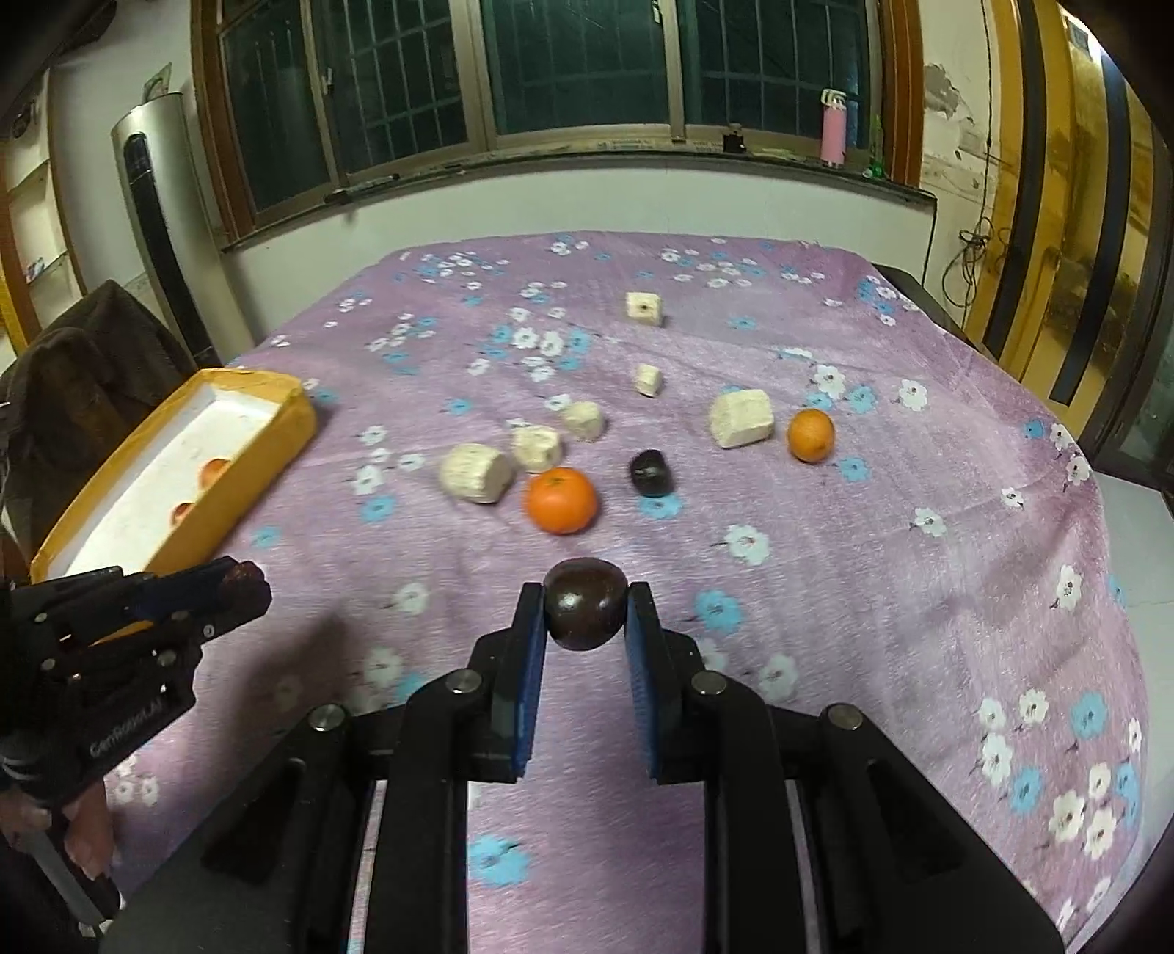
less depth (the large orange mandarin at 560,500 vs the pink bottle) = The large orange mandarin
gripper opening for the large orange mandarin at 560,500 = 34 millimetres
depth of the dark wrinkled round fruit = 226 millimetres
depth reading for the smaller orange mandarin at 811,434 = 227 millimetres
